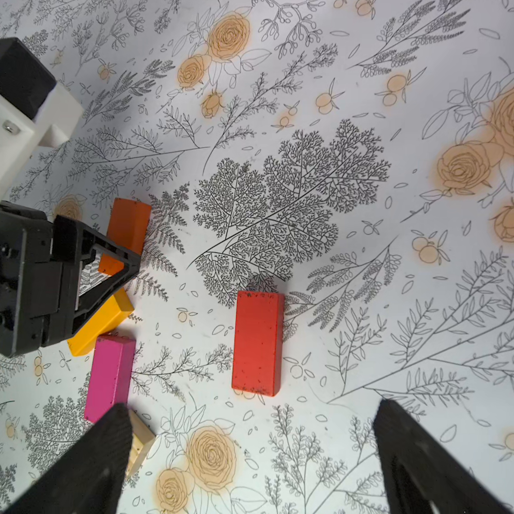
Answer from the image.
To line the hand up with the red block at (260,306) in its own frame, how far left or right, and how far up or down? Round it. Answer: 1 centimetre right, then 3 centimetres down.
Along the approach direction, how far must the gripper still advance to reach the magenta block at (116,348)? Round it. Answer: 11 centimetres.
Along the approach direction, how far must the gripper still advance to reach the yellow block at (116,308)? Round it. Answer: 13 centimetres.
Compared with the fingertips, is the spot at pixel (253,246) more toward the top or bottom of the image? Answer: The spot at pixel (253,246) is nearer the top of the image than the fingertips.
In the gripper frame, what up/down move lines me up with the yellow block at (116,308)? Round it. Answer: 6 centimetres down.
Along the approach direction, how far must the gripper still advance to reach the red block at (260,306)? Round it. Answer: 10 centimetres.
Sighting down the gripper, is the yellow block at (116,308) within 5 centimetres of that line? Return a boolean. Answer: False
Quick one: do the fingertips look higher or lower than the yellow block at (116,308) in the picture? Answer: The fingertips are lower in the picture.
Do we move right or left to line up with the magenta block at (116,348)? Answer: Left.
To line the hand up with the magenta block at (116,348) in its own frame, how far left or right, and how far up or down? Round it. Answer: 11 centimetres left, then 8 centimetres down.
